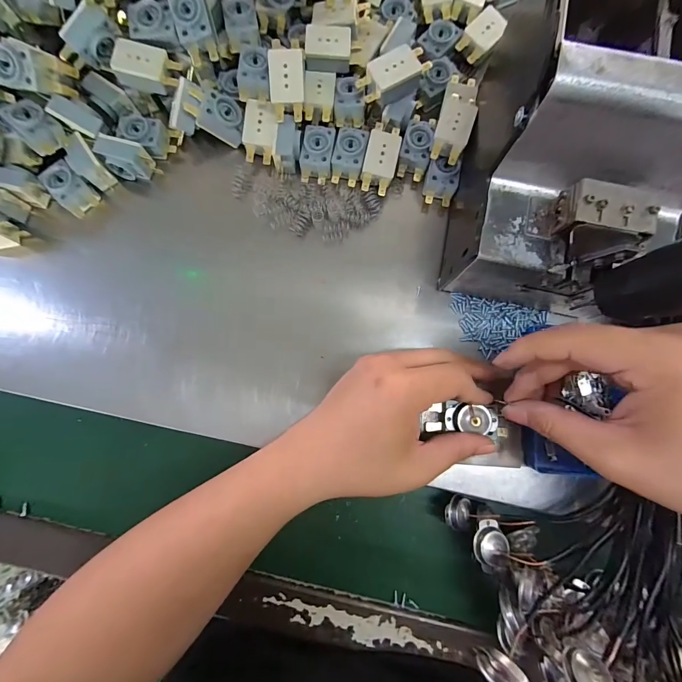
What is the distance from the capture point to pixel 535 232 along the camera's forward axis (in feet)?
0.679

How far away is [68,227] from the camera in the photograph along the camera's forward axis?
0.294m

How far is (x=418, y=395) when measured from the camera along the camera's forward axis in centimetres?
19.7

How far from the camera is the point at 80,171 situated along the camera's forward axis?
0.924 feet

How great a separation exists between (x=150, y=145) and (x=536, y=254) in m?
0.316

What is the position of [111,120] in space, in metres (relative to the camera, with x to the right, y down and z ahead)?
(-0.200, -0.192, 0.291)

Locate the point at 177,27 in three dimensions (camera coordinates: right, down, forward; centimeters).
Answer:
(-12.5, -24.0, 25.6)

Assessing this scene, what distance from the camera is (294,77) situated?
0.866 feet

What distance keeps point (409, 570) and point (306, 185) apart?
336 mm

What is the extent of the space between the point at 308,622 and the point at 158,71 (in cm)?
45.4

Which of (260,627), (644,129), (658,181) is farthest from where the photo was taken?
(260,627)

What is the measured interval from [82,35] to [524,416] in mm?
422

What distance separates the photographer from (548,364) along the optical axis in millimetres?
191

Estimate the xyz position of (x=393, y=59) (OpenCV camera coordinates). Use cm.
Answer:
(4.1, -21.9, 26.0)

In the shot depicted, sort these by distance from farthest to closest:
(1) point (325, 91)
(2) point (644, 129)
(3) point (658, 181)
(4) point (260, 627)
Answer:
1. (1) point (325, 91)
2. (4) point (260, 627)
3. (3) point (658, 181)
4. (2) point (644, 129)

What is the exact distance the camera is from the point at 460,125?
26.3cm

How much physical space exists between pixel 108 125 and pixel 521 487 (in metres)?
0.457

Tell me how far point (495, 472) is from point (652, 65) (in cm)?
25.5

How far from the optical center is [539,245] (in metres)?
0.207

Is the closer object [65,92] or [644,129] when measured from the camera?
[644,129]

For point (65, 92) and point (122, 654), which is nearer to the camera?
point (122, 654)

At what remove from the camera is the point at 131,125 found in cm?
28.4

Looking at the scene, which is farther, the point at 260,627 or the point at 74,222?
the point at 74,222
